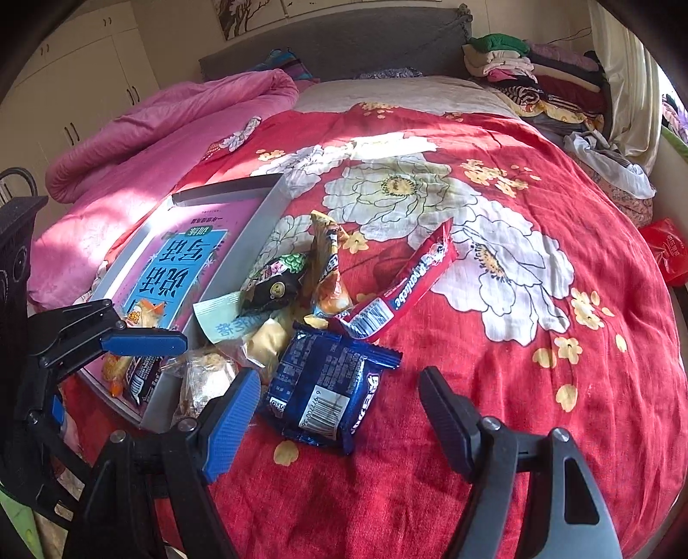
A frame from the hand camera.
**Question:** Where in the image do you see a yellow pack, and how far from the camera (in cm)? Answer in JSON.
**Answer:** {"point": [326, 262], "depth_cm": 18}

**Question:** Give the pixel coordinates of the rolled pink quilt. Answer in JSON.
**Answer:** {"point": [172, 120]}

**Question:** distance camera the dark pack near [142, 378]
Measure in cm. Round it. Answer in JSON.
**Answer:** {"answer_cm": 17}

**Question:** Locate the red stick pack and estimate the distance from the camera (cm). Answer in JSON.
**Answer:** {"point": [413, 279], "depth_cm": 16}

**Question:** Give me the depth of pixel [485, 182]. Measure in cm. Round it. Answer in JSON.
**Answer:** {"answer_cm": 25}

